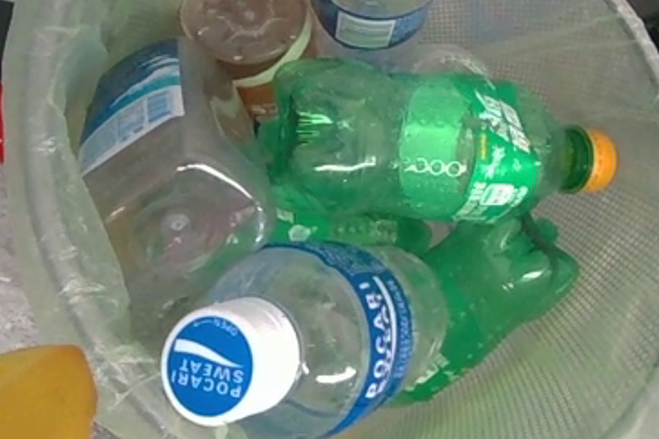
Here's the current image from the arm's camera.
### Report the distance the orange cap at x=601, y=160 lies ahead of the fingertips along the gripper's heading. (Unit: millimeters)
221 mm.

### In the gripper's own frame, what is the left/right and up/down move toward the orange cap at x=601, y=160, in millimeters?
73 mm right and 89 mm down.

